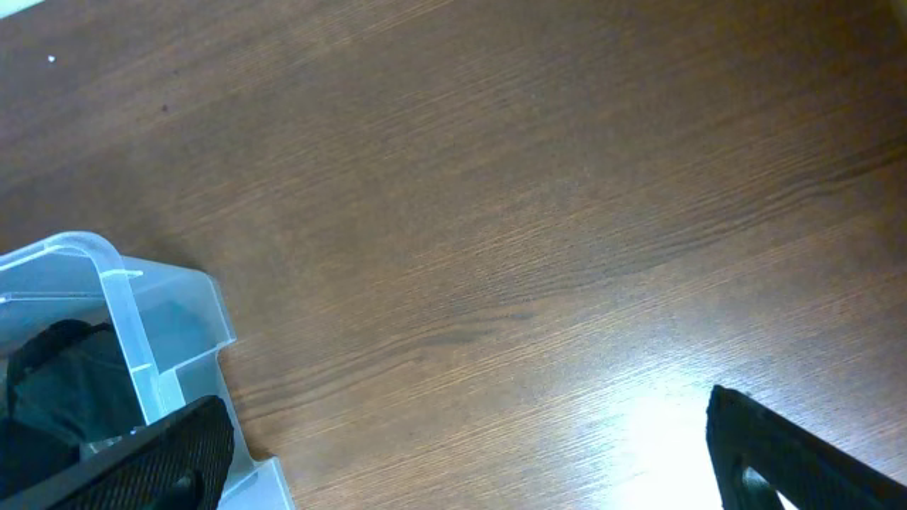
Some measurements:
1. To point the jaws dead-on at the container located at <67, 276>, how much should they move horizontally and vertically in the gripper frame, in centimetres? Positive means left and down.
+26.2, +7.2
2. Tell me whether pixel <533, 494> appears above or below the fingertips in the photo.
below
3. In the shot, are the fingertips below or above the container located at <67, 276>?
below
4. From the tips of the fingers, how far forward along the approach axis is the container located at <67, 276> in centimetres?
20.2
